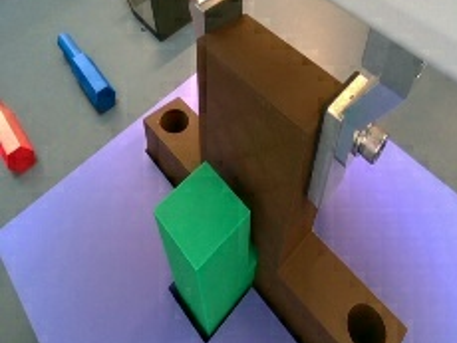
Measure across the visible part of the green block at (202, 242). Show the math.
Real size: about 6.1 cm
Edge pixels: (166, 201), (244, 291)
Size in pixels = sqrt((244 - 166)^2 + (291 - 201)^2) = 119 px
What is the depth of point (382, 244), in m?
0.19
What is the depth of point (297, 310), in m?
0.16
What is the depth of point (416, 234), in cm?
19.3
